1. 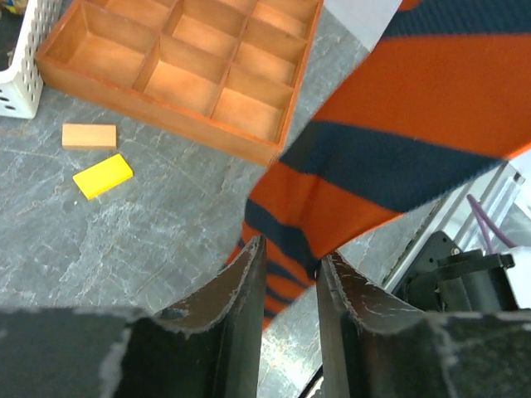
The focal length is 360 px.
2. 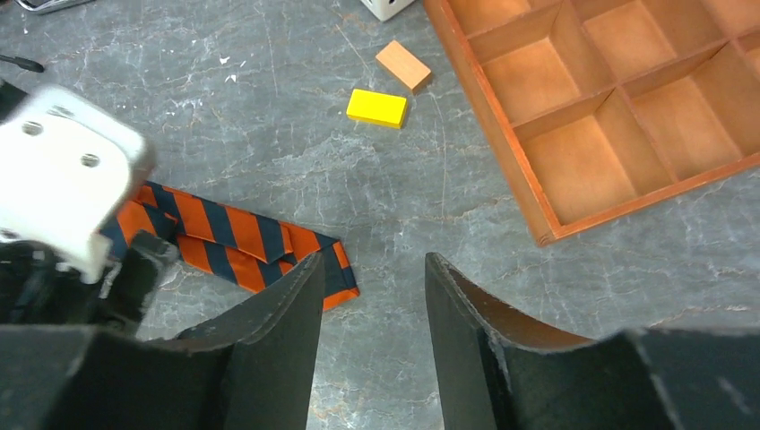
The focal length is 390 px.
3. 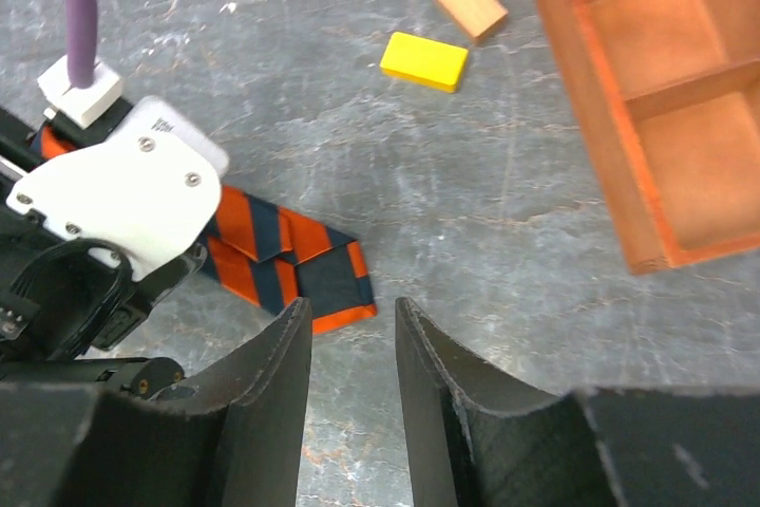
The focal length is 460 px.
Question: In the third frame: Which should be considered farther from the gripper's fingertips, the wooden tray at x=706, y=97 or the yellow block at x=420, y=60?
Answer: the wooden tray

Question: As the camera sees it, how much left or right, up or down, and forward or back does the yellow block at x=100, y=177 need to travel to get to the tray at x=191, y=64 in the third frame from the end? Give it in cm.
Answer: right: 7.1 centimeters, up: 14.1 centimeters, forward: 7.0 centimeters

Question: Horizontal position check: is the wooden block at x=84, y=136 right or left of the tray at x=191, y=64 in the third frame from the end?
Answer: left

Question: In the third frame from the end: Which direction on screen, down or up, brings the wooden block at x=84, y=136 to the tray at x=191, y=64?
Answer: up

